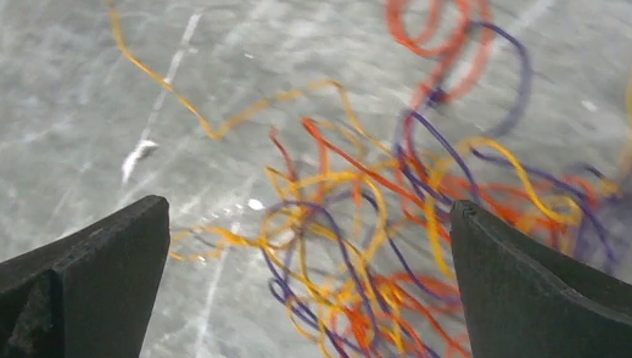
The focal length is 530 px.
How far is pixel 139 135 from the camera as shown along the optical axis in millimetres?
318

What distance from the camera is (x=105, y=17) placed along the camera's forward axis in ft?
1.076

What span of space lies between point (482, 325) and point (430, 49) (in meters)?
0.167

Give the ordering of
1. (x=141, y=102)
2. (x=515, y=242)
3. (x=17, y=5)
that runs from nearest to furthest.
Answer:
(x=515, y=242), (x=141, y=102), (x=17, y=5)

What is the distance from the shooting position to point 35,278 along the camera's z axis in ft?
0.288

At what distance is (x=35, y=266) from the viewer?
0.095 meters

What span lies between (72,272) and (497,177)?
19.7 cm

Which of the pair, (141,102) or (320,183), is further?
(141,102)

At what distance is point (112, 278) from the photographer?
0.113 meters

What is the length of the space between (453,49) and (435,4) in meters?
0.025

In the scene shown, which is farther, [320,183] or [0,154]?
[0,154]

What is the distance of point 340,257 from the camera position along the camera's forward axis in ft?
0.894

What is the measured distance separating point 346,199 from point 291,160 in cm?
3.7

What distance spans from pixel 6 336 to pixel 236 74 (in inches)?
9.09

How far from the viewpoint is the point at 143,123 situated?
317 mm

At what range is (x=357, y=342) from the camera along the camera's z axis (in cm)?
27.0

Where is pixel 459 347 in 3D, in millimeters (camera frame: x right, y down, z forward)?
(67, 79, 251)

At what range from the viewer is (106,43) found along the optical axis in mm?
327

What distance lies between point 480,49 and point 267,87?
113 millimetres

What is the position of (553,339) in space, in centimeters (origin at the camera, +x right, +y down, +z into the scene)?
(3.7, 2.5, 8.2)

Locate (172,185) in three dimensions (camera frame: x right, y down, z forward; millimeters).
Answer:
(-83, 4, 310)

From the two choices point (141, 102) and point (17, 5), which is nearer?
point (141, 102)

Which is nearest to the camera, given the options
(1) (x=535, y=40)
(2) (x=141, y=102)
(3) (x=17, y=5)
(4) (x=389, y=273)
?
(1) (x=535, y=40)
